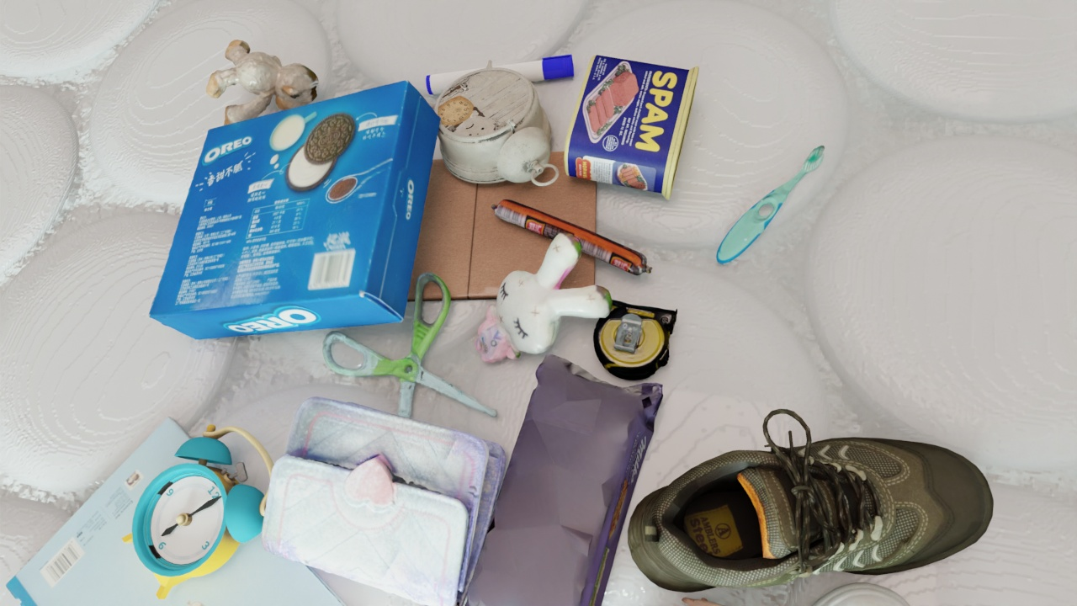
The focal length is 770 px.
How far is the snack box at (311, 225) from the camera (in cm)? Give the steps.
Endpoints: (150, 314), (434, 111)
Physical span ≈ 29.9 cm
Span in the image = √((434 − 150)² + (314 − 111)²) = 349 px
Distance = focal length × physical span / span in the image = 770 × 29.9 / 349 = 66.0 cm
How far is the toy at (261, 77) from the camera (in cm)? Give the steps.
Endpoints: (207, 83), (318, 83)
Physical span ≈ 11.1 cm
Span in the image = 318 − 207 = 111 px
Distance = focal length × physical span / span in the image = 770 × 11.1 / 111 = 77.0 cm
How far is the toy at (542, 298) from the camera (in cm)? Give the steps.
Endpoints: (484, 362), (603, 287)
Physical span ≈ 11.2 cm
Span in the image = √((603 − 484)² + (362 − 287)²) = 141 px
Distance = focal length × physical span / span in the image = 770 × 11.2 / 141 = 61.2 cm
